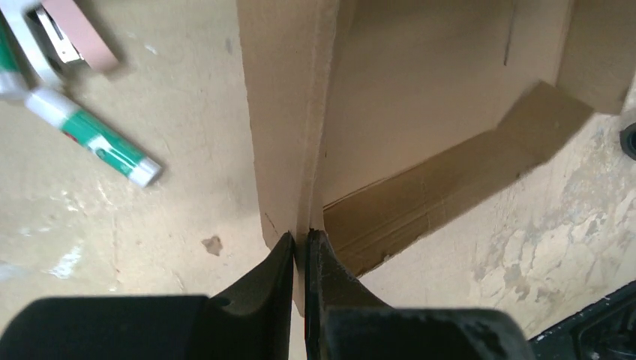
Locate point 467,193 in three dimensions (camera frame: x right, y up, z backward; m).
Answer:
(0.114, -0.009, -0.253)

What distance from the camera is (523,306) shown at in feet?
1.188

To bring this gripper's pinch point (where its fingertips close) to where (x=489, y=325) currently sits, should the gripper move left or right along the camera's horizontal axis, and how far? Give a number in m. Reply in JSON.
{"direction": "right", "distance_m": 0.025}

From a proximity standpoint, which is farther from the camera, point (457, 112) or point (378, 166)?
point (457, 112)

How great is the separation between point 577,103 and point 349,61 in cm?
23.9

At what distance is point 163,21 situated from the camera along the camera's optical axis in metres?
0.227

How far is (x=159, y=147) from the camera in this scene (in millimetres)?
234

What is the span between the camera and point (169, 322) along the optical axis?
0.033 meters

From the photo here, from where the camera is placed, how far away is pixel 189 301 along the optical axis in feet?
0.113

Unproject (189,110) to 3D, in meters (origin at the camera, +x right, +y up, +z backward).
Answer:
(-0.098, 0.052, -0.238)

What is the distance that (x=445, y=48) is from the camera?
244 mm

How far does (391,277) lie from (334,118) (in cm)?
16.8

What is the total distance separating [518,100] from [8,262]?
0.435m

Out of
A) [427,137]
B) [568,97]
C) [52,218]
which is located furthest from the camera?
[568,97]

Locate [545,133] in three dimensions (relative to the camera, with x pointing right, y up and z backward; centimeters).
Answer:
(20.7, 4.5, -29.8)

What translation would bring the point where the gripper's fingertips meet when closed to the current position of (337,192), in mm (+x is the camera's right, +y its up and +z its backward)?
(19, 16, -94)

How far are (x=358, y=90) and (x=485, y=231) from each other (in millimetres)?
218

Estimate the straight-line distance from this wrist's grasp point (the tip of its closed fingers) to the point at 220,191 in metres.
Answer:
0.125

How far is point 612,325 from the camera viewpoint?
39.3 centimetres

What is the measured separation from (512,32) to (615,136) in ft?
0.745

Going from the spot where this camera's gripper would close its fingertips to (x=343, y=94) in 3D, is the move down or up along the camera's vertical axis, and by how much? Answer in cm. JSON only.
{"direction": "up", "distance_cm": 8.2}

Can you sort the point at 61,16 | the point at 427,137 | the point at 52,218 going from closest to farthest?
the point at 61,16 → the point at 52,218 → the point at 427,137

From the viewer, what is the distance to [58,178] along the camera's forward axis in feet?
0.711

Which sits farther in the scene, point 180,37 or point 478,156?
point 478,156

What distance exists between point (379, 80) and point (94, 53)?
7.17 inches

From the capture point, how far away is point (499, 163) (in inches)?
11.04

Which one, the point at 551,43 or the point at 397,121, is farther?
the point at 551,43
